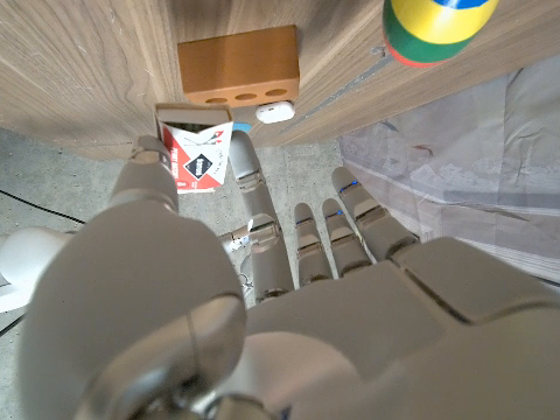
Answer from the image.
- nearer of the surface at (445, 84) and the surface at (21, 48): the surface at (21, 48)
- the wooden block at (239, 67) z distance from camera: 0.221 metres
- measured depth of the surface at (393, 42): 0.162 metres
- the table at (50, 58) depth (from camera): 0.214 metres
